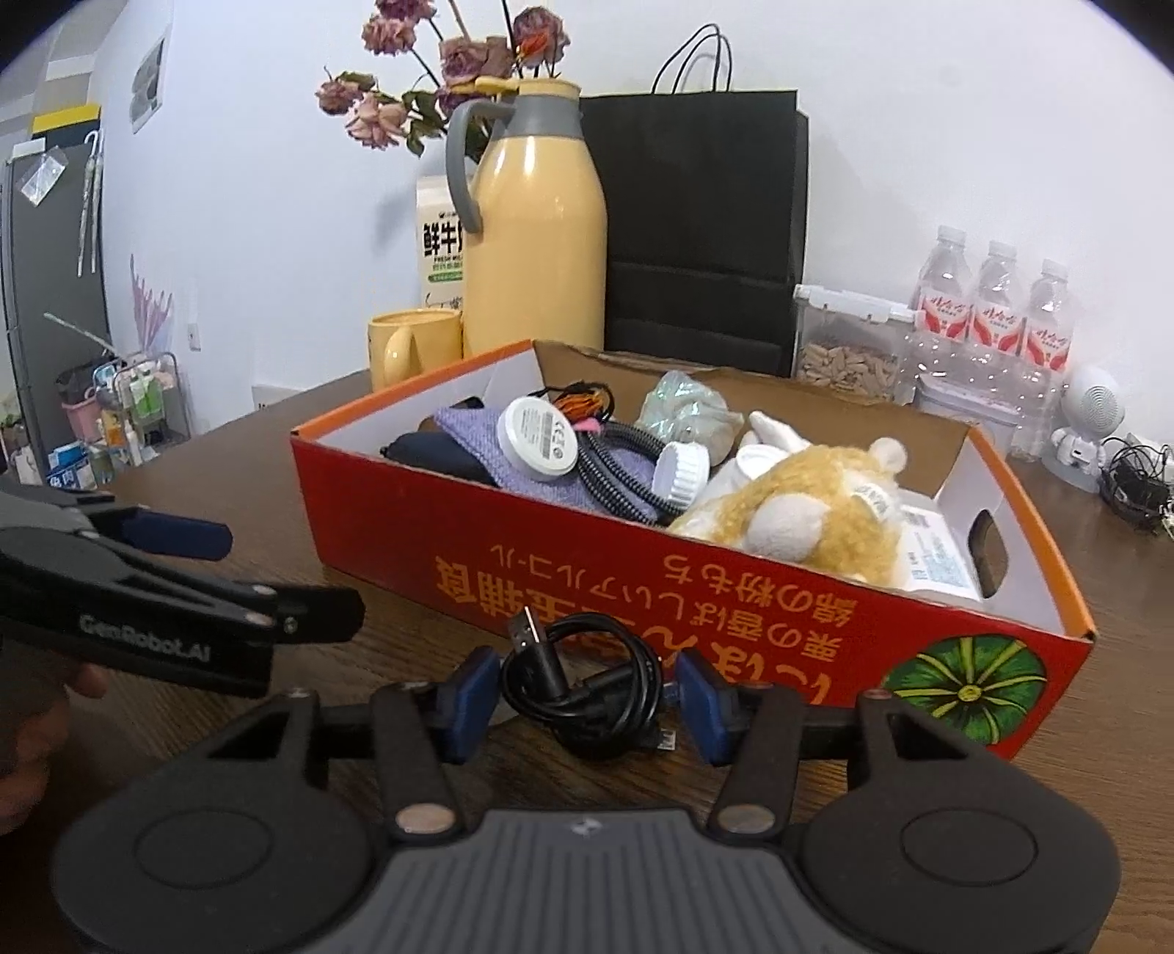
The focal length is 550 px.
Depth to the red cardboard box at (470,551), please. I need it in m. 0.198
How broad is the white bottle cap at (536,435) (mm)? 40
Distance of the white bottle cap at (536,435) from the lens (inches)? 9.4
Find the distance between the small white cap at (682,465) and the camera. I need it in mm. 269
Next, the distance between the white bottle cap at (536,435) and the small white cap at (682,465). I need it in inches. 3.0
